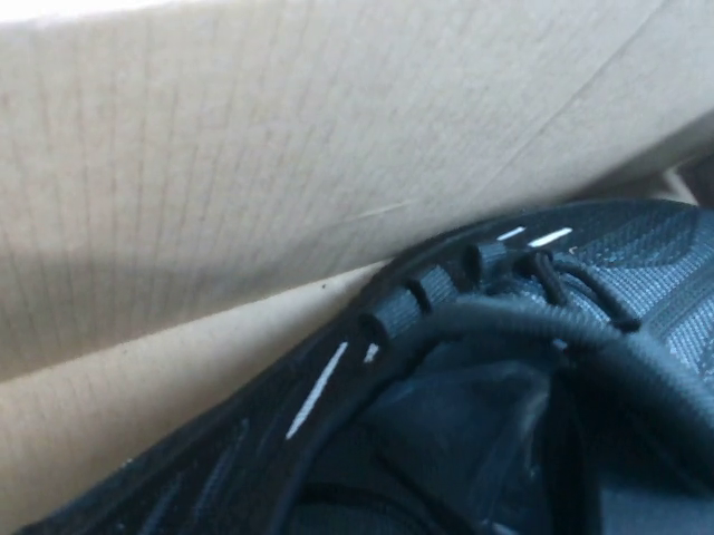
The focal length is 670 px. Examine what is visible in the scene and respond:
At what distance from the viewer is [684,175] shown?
0.280 meters

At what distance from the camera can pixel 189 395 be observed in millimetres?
187

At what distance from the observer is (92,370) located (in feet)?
0.595

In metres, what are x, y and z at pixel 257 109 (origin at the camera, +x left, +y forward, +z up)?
(0.015, 0.107, 0.027)

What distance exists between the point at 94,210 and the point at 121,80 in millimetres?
33

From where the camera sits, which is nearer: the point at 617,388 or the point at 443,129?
the point at 617,388

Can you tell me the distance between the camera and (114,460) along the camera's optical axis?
0.576 feet

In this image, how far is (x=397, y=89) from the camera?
0.119 metres

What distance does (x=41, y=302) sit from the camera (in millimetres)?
140

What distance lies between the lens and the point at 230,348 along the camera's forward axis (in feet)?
0.641

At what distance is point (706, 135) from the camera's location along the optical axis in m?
0.242

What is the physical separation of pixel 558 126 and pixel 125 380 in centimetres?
13.0

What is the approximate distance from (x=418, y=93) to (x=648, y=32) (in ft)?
0.178

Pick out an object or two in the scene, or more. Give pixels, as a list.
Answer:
- shoe [446,369]

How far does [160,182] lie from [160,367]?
0.280 ft

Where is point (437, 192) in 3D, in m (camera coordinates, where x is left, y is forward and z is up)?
(-0.022, 0.177, 0.024)

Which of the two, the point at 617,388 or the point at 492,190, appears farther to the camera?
the point at 492,190

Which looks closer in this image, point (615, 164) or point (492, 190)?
point (492, 190)
